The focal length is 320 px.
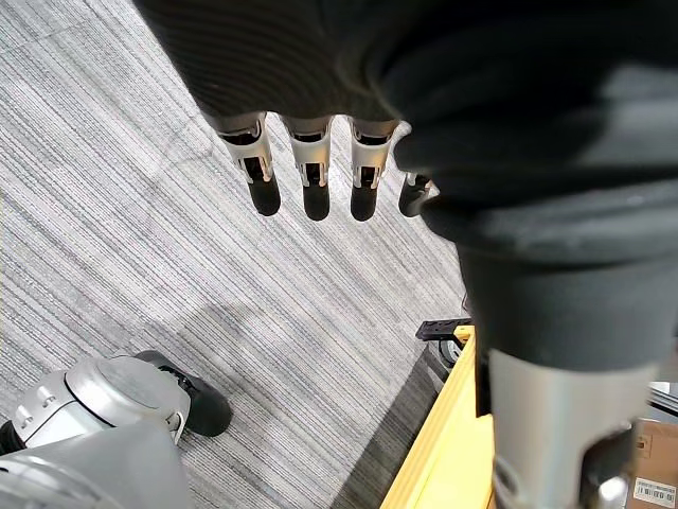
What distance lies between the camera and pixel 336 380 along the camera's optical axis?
64.9cm

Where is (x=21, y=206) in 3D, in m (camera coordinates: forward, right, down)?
(0.472, -0.484, -0.084)

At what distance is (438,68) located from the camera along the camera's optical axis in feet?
0.16

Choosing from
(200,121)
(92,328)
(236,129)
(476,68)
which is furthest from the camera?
(200,121)

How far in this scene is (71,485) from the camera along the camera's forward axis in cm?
12.6

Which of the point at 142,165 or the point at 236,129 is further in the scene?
the point at 142,165

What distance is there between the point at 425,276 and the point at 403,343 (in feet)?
0.61

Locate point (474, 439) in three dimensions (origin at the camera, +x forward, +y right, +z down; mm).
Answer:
(538, 218, 300)

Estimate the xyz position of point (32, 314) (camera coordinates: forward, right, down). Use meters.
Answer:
(0.458, -0.454, 0.075)

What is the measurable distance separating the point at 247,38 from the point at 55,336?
1.939ft

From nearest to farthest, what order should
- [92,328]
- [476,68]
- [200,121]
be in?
1. [476,68]
2. [92,328]
3. [200,121]

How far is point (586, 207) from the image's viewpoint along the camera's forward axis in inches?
1.72

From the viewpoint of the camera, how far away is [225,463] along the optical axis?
0.53m

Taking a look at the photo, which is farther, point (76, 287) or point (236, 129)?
point (76, 287)

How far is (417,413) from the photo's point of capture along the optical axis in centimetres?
73.0

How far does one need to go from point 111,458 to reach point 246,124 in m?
0.18

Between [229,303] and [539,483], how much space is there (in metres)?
0.58

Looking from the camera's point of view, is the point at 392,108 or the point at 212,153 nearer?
the point at 392,108

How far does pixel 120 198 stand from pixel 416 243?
638 mm

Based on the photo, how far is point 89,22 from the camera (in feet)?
1.78

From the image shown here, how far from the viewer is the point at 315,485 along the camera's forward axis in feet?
1.94

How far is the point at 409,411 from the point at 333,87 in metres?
0.76

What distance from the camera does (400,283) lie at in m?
0.78
